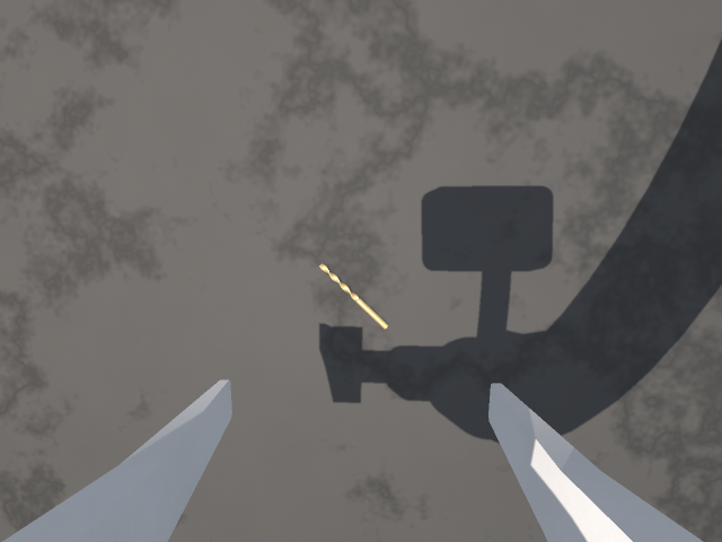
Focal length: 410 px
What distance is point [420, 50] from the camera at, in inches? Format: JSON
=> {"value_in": 9.9}
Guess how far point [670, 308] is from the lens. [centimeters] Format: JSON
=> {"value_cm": 26.5}
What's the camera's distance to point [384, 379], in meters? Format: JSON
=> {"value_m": 0.284}
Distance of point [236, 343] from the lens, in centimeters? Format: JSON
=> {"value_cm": 28.7}
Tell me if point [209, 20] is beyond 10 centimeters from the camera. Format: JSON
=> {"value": true}
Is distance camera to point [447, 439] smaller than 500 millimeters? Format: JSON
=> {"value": true}
